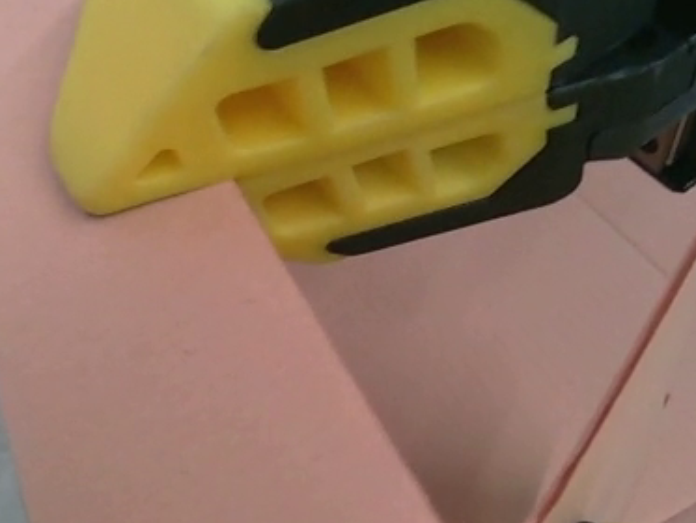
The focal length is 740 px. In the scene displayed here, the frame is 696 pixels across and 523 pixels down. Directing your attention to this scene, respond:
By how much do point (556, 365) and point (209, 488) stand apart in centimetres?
14.8

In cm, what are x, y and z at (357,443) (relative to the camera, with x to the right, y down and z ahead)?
(0.1, 1.8, 7.2)

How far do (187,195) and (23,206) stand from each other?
0.083 feet

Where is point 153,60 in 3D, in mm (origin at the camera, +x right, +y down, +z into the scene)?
(-22, -23, 83)

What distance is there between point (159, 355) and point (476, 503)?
4.64 inches

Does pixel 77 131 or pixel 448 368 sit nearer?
pixel 77 131

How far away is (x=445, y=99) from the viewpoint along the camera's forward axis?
0.301 ft

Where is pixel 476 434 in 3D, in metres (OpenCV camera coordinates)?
(0.032, 0.044, 0.188)

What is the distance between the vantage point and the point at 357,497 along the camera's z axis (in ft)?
0.227

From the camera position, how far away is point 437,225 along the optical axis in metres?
0.114

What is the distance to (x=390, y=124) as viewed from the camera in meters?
0.093

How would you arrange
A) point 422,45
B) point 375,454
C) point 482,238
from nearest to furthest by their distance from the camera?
point 375,454
point 422,45
point 482,238

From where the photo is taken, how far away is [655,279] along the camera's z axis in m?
0.225

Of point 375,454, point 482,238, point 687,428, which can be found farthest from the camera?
point 482,238

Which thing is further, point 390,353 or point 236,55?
point 390,353

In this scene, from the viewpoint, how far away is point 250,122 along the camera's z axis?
91mm

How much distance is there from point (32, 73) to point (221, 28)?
5.4 cm

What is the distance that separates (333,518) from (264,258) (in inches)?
1.24

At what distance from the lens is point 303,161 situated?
3.75 inches

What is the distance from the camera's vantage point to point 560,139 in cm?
10.4

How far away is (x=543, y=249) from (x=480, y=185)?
0.419ft

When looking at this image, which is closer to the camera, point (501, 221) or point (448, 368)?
point (448, 368)

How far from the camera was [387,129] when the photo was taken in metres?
0.094
